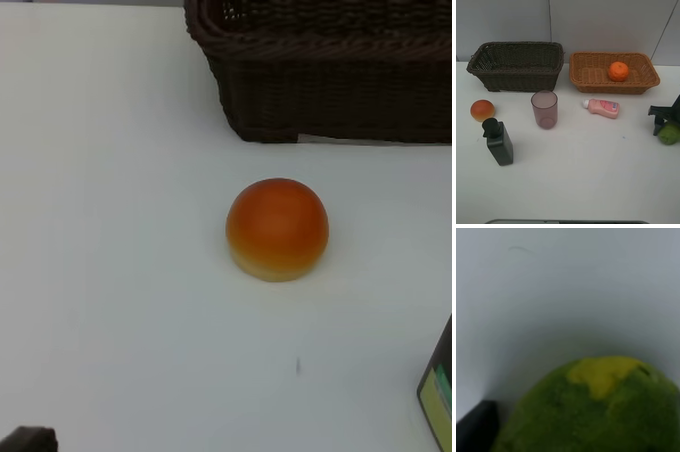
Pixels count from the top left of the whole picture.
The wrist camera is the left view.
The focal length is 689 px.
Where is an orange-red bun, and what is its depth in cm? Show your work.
Pixel: (278, 228)
Edge pixels: (226, 229), (328, 229)
Size in pixels = 328 - 226 = 102 px
True size ~ 6.5 cm
Distance from the camera = focal length * true size / size in pixels = 689 * 6.5 / 102 = 43.9 cm
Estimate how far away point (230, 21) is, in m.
0.576
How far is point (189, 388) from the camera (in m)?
0.402
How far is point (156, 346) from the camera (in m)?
0.418
